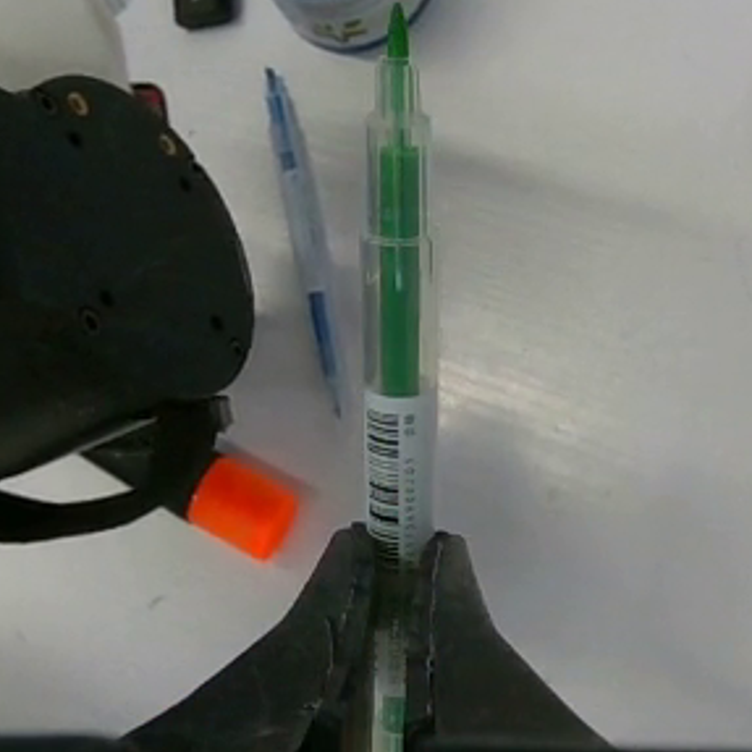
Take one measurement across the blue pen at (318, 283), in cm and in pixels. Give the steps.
Real span ≈ 13.1 cm
Edges: (274, 70), (343, 404)
Span in the image = √((343 − 274)² + (404 − 70)²) = 341 px
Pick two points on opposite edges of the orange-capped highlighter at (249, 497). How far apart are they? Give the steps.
Real span ≈ 2.6 cm
Edges: (226, 539), (263, 473)
Span in the image = √((263 − 226)² + (539 − 473)²) = 76 px
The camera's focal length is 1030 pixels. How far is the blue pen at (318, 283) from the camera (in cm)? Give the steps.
Distance from the camera = focal length × real span ÷ span in the image = 1030 × 13.1 ÷ 341 = 39.6 cm
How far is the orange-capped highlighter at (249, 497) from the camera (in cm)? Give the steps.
Distance from the camera = focal length × real span ÷ span in the image = 1030 × 2.6 ÷ 76 = 35.2 cm
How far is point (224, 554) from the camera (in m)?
0.374
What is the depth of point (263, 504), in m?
0.357
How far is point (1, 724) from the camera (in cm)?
38.5
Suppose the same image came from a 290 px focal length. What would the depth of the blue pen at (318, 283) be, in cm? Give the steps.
Distance from the camera = focal length × real span ÷ span in the image = 290 × 13.1 ÷ 341 = 11.1 cm
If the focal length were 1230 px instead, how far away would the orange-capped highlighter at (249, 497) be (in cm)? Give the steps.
Distance from the camera = focal length × real span ÷ span in the image = 1230 × 2.6 ÷ 76 = 42.1 cm
